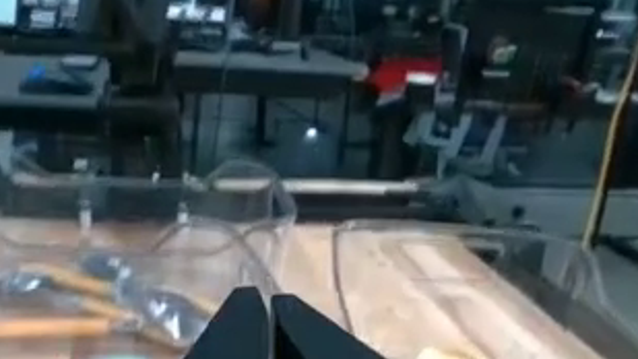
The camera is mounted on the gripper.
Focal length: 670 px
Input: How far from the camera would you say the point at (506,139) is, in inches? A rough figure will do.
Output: 148 inches
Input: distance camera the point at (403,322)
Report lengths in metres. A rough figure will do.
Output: 0.57 metres
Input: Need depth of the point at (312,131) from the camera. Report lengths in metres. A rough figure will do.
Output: 3.73 metres
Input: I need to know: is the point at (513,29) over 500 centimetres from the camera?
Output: no
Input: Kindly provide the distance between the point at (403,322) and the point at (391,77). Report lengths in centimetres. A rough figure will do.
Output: 225 centimetres
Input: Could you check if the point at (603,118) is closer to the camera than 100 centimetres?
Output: no
